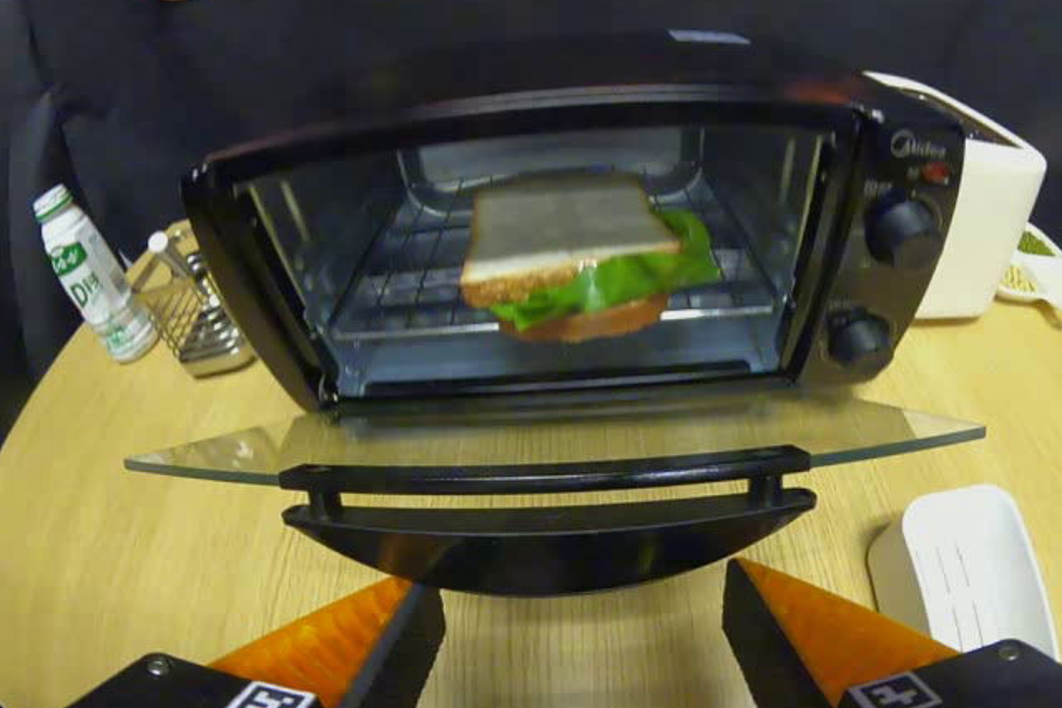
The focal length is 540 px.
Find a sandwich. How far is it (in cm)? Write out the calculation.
Position in the image: (584, 256)
Opposite edges: (467, 256), (712, 256)
Apparent span = 712 − 467 = 245 px
True span ≈ 10.8 cm
Distance from the camera = focal length × true span / apparent span = 540 × 10.8 / 245 = 23.8 cm
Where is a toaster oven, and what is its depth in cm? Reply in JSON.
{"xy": [805, 153], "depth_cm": 19.8}
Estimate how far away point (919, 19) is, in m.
0.45
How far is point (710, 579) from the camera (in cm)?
21.8
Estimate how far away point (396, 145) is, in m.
0.17
